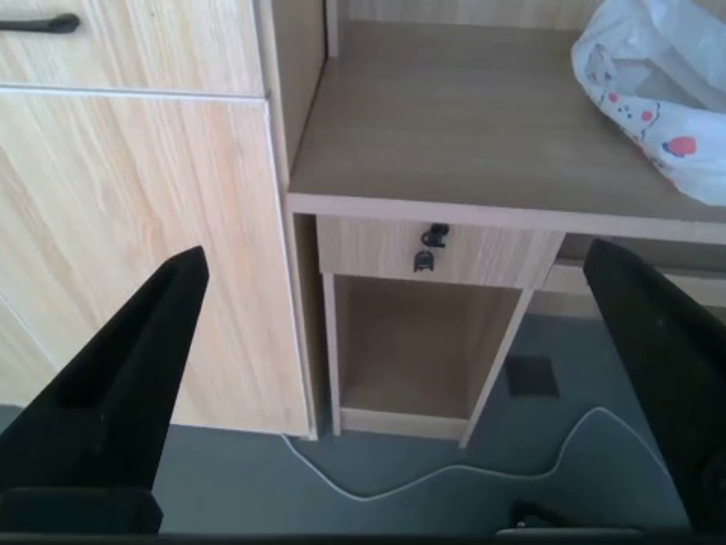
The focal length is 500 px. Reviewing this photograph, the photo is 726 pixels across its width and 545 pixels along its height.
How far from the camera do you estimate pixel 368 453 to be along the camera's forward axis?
41.60 inches

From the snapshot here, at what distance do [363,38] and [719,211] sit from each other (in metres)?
0.55

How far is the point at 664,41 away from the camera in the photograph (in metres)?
0.68

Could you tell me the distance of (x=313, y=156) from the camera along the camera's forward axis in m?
0.59

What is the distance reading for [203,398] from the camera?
0.91 metres

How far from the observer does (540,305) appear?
1.26 metres

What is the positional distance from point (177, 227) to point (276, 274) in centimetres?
13.5

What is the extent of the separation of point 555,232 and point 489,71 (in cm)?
29.5

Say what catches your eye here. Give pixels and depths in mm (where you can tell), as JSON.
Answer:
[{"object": "small keyed drawer", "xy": [427, 250], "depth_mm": 596}, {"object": "bag", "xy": [711, 106]}]

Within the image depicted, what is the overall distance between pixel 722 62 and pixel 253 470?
1034 mm

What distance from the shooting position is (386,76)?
722mm

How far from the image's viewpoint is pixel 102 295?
0.69 metres

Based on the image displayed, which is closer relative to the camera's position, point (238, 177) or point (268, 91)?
point (268, 91)

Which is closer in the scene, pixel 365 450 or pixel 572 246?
pixel 572 246

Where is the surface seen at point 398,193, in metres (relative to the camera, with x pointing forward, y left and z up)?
(0.555, -0.038, 0.086)

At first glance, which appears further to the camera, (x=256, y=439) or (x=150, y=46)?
(x=256, y=439)

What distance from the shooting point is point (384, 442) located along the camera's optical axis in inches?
42.21

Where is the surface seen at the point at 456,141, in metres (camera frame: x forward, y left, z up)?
(0.624, -0.114, 0.160)
